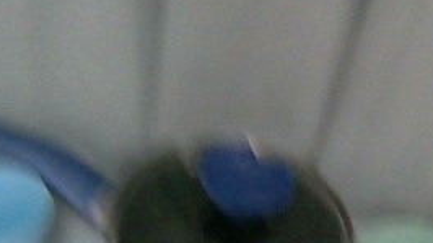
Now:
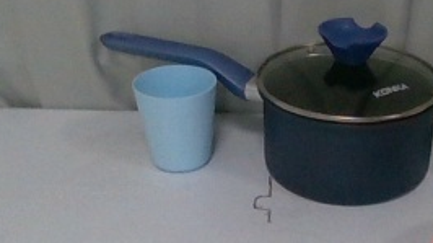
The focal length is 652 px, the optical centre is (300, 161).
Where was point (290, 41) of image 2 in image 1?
[164, 140]
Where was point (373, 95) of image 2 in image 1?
out of view
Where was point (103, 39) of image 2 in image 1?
out of view
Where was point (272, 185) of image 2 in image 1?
out of view
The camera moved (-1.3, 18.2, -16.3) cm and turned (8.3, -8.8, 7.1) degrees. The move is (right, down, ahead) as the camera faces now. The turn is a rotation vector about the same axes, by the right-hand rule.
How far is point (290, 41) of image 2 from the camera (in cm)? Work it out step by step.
In image 1: (164, 140)
Lens distortion: small
Without the rotation = (164, 140) rotated by (-8.3, 8.8, -7.1) degrees = (270, 245)
Parallax in y = 245 - 41 = 204 px
Pixels from centre = 245 - 161 = 84 px
Depth = (focal length · move down - pixels from centre · move ahead) / parallax = (652 · 18.2 - 84 · (-16.3)) / 204 = (11866.4 - (-1369.2)) / 204 = 13235.6 / 204 = 64.9 cm
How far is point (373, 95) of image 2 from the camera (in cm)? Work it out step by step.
In image 1: out of view, so can't triangulate
Estimated depth ≈ 55.3 cm
